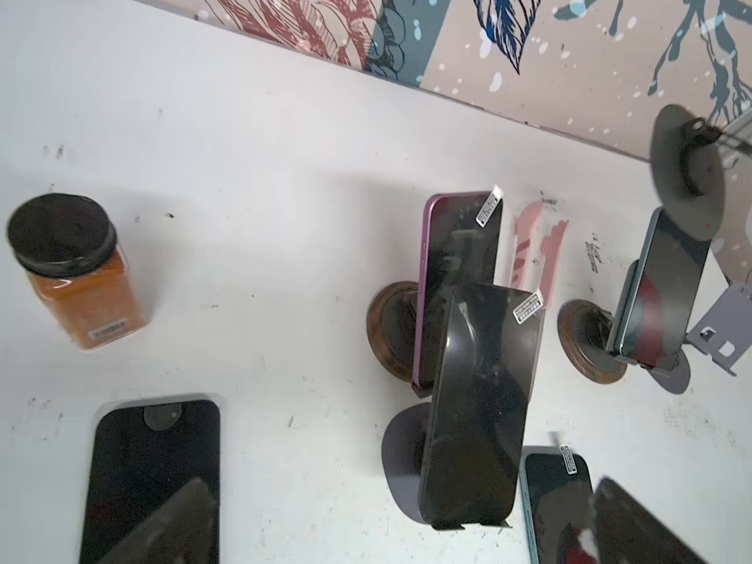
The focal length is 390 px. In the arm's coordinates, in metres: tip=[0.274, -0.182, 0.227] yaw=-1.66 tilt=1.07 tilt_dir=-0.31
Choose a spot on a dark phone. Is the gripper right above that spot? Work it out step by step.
Dark phone: pixel (488, 364)
Where the gripper would land: (272, 525)
Gap right in the image: about 0.111 m
Gap up in the image: about 0.082 m
Image right, in the arm's axes = (cos(yaw), sin(yaw)) = (cos(-1.66), sin(-1.66)) = (-0.089, -0.996)
Image up, in the arm's axes = (-sin(yaw), cos(yaw)) = (0.996, -0.089)
Move = gap right * image right + gap up * image up = 0.111 * (-0.089, -0.996) + 0.082 * (0.996, -0.089) = (0.072, -0.118) m
Target = tip + move = (0.274, -0.182) + (0.072, -0.118) = (0.346, -0.300) m
Length of the move = sqrt(0.072^2 + (-0.118)^2) = 0.138 m
Lined up (within 0.02 m)? 0.138 >= 0.02, so no
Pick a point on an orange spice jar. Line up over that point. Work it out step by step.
Orange spice jar: pixel (59, 228)
Where the gripper would land: (272, 525)
Gap right in the image: about -0.137 m
Gap up in the image: about 0.118 m
Image right, in the arm's axes = (cos(yaw), sin(yaw)) = (cos(-1.66), sin(-1.66)) = (-0.089, -0.996)
Image up, in the arm's axes = (-sin(yaw), cos(yaw)) = (0.996, -0.089)
Move = gap right * image right + gap up * image up = -0.137 * (-0.089, -0.996) + 0.118 * (0.996, -0.089) = (0.130, 0.126) m
Target = tip + move = (0.274, -0.182) + (0.130, 0.126) = (0.404, -0.056) m
Length of the move = sqrt(0.130^2 + 0.126^2) = 0.181 m
Lined up before the move (within 0.02 m)? 0.181 >= 0.02, so no
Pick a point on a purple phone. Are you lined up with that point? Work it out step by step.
Purple phone: pixel (456, 243)
Where the gripper would land: (272, 525)
Gap right in the image: about 0.090 m
Gap up in the image: about 0.163 m
Image right, in the arm's axes = (cos(yaw), sin(yaw)) = (cos(-1.66), sin(-1.66)) = (-0.089, -0.996)
Image up, in the arm's axes = (-sin(yaw), cos(yaw)) = (0.996, -0.089)
Move = gap right * image right + gap up * image up = 0.090 * (-0.089, -0.996) + 0.163 * (0.996, -0.089) = (0.154, -0.104) m
Target = tip + move = (0.274, -0.182) + (0.154, -0.104) = (0.428, -0.286) m
Length of the move = sqrt(0.154^2 + (-0.104)^2) = 0.186 m
Lined up (within 0.02 m)? 0.186 >= 0.02, so no
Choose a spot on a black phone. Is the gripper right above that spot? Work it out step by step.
Black phone: pixel (659, 293)
Where the gripper would land: (272, 525)
Gap right in the image: about 0.330 m
Gap up in the image: about 0.181 m
Image right, in the arm's axes = (cos(yaw), sin(yaw)) = (cos(-1.66), sin(-1.66)) = (-0.089, -0.996)
Image up, in the arm's axes = (-sin(yaw), cos(yaw)) = (0.996, -0.089)
Move = gap right * image right + gap up * image up = 0.330 * (-0.089, -0.996) + 0.181 * (0.996, -0.089) = (0.151, -0.345) m
Target = tip + move = (0.274, -0.182) + (0.151, -0.345) = (0.425, -0.527) m
Length of the move = sqrt(0.151^2 + (-0.345)^2) = 0.377 m
Lined up (within 0.02 m)? 0.377 >= 0.02, so no
